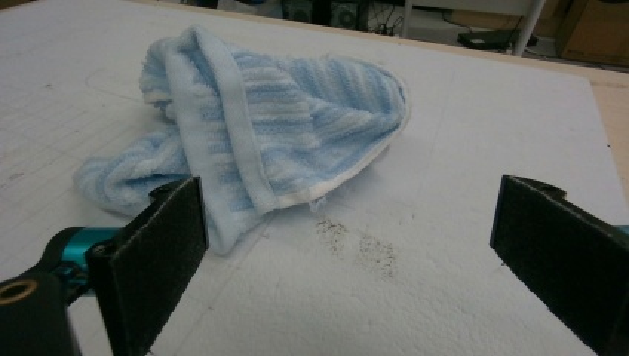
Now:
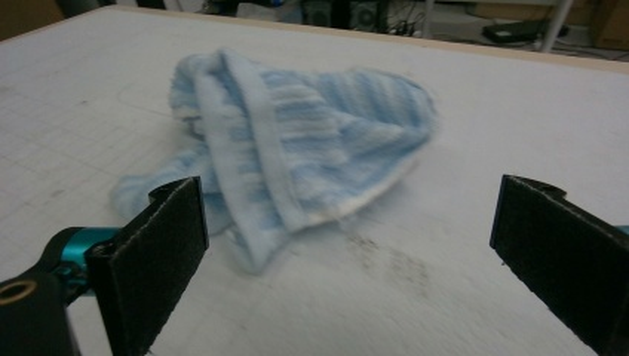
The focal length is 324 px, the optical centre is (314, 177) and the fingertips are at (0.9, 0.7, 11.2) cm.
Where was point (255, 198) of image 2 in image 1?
[226, 179]
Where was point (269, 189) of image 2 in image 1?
[239, 170]
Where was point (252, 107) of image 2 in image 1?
[224, 86]
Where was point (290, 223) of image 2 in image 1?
[260, 205]
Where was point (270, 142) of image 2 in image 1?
[241, 122]
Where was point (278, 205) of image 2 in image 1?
[248, 187]
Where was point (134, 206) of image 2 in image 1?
[98, 185]
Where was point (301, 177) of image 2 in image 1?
[273, 159]
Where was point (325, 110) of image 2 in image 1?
[297, 94]
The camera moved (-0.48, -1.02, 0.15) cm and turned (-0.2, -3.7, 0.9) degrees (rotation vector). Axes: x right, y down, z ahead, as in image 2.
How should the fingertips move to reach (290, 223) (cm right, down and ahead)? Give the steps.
Match in image 1: (260, 205)
Lens distortion: small
Corrected for the turn = (260, 205) rotated by (0.2, 3.7, -0.9) degrees = (282, 204)
Shift in y = 204 - 223 = -19 px
Pixels from centre = 204 - 177 = 27 px
Depth = (focal length × move down - pixels from centre × move ahead) / shift = (324 × (-1.02) - 27 × 0.15) / (-19) = (-330.48 - 4.05) / (-19) = -334.53 / (-19) = 17.6 cm
Right of the camera = (x - centre x) × depth / focal length = (290 - 314) × 17.6 / 324 = -1.3 cm
Down from the camera = (y - centre y) × depth / focal length = (223 - 177) × 17.6 / 324 = 2.5 cm
Offset = (right, down, depth) - fingertips = (-1.3, 2.5, 17.6) - (0.9, 0.7, 11.2) = (-2.2, 1.8, 6.4) cm
Between the fingers? no
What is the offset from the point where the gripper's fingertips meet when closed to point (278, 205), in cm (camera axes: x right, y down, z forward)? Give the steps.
Match in image 1: (248, 187)
Lens distortion: small
Corrected for the turn = (248, 187) rotated by (0.2, 3.7, -0.9) degrees = (270, 187)
Shift in y = 187 - 205 = -18 px
Pixels from centre = 187 - 177 = 10 px
Depth = (focal length × move down - pixels from centre × move ahead) / shift = (324 × (-1.02) - 10 × 0.15) / (-18) = (-330.48 - 1.5) / (-18) = -331.98 / (-18) = 18.4 cm
Right of the camera = (x - centre x) × depth / focal length = (278 - 314) × 18.4 / 324 = -2.0 cm
Down from the camera = (y - centre y) × depth / focal length = (205 - 177) × 18.4 / 324 = 1.6 cm
Offset = (right, down, depth) - fingertips = (-2.0, 1.6, 18.4) - (0.9, 0.7, 11.2) = (-2.9, 0.9, 7.2) cm
Between the fingers? no
